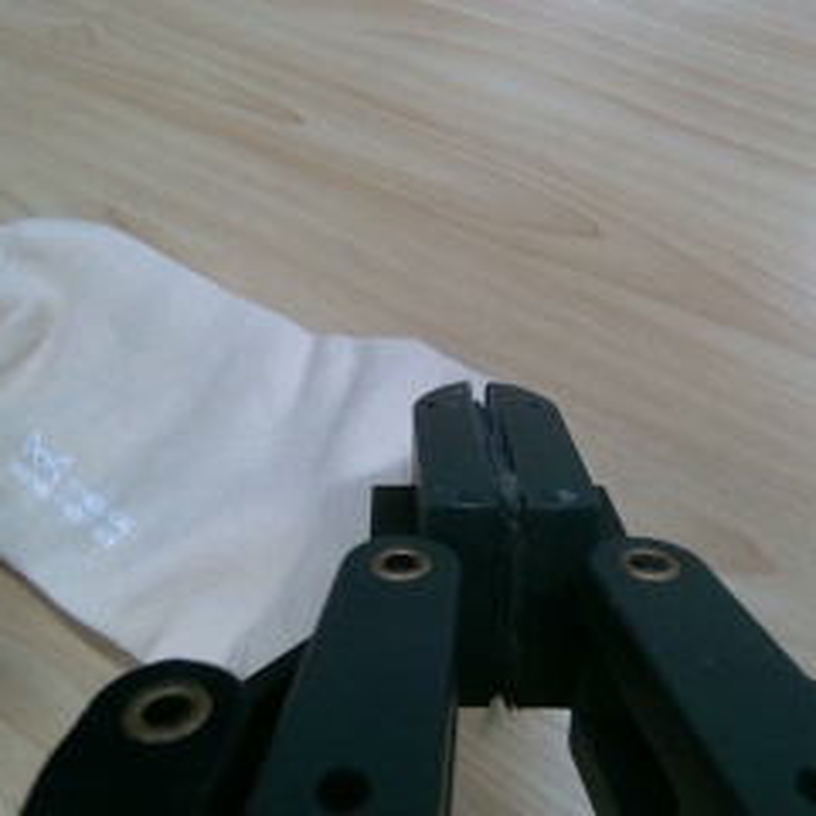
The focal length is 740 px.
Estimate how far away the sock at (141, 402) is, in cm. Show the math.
True size ≈ 7.7 cm
Endpoints: (23, 572), (220, 291)
Size in pixels = √((220 − 23)² + (572 − 291)²) = 343 px
Depth = focal length × true size / size in pixels = 740 × 7.7 / 343 = 16.6 cm
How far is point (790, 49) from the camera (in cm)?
22.3
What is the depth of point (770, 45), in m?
0.224
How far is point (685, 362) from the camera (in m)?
0.168
